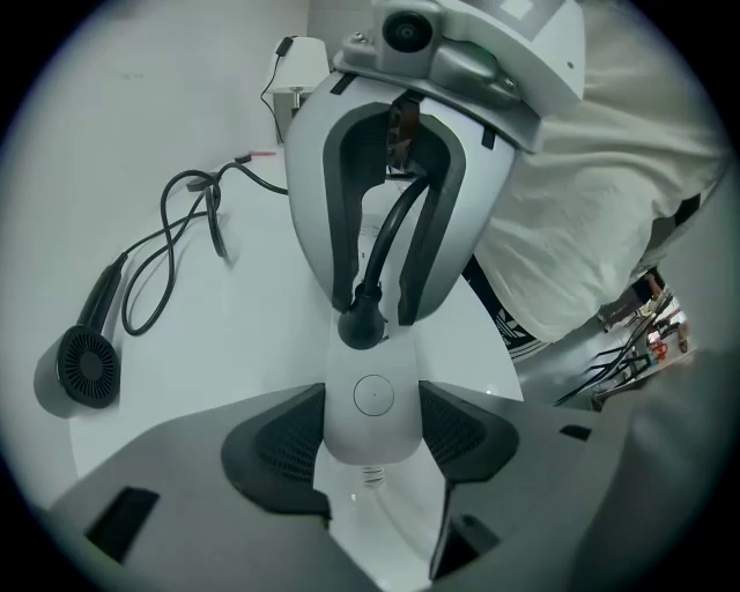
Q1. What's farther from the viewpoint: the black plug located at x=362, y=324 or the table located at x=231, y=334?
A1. table

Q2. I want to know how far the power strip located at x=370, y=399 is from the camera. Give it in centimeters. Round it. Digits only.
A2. 7

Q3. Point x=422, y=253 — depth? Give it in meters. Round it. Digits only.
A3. 0.06

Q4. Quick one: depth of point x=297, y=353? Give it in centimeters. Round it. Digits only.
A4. 12

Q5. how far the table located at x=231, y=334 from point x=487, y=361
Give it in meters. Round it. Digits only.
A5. 0.22

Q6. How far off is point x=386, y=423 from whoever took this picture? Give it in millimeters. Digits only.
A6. 62

